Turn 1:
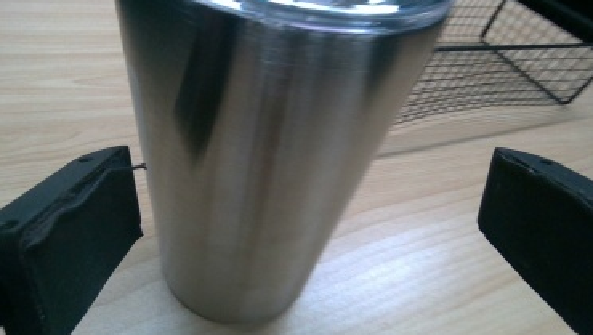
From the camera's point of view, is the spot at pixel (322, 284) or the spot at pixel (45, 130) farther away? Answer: the spot at pixel (45, 130)
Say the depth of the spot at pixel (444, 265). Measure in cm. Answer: around 23.9 centimeters
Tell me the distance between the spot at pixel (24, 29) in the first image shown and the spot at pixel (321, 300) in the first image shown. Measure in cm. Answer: around 36.3 centimeters
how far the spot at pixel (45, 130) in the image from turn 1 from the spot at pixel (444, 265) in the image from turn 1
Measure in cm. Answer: around 29.9 centimeters
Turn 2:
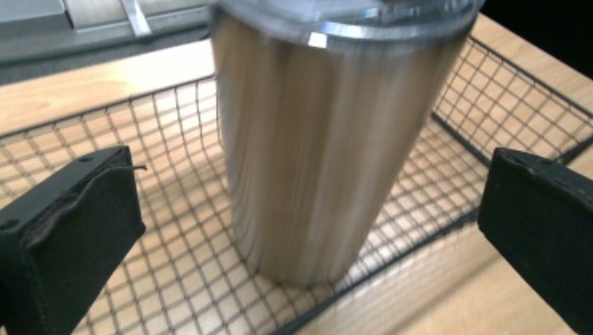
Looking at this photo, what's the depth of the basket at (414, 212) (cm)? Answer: around 26.4 centimeters
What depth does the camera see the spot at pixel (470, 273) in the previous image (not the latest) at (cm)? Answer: around 23.9 centimeters
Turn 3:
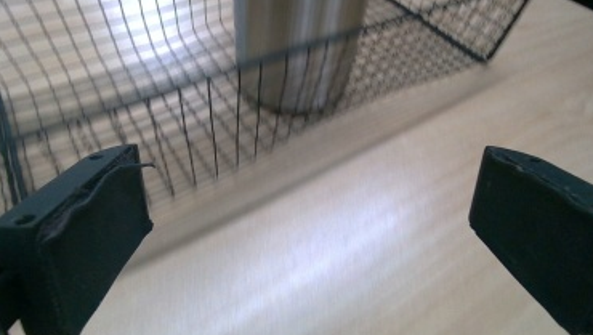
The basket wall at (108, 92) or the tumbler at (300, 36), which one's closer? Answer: the tumbler
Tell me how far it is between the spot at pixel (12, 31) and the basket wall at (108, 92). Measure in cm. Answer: around 13.4 centimeters
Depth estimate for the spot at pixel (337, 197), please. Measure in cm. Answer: around 22.4 centimeters
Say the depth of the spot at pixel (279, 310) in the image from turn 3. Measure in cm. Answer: around 17.9 centimeters
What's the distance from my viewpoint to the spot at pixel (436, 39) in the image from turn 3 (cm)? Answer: around 34.6 centimeters
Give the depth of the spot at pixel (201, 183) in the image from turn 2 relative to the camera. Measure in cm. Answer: around 26.6 centimeters
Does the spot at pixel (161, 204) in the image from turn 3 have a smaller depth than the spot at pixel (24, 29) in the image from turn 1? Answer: yes
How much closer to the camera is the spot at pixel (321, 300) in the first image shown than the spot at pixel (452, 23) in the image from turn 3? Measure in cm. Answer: 16.2 centimeters
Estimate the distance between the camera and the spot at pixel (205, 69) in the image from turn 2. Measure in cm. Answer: around 35.6 centimeters
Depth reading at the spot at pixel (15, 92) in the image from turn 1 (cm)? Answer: around 26.7 centimeters
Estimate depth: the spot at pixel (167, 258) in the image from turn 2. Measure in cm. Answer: around 22.6 centimeters
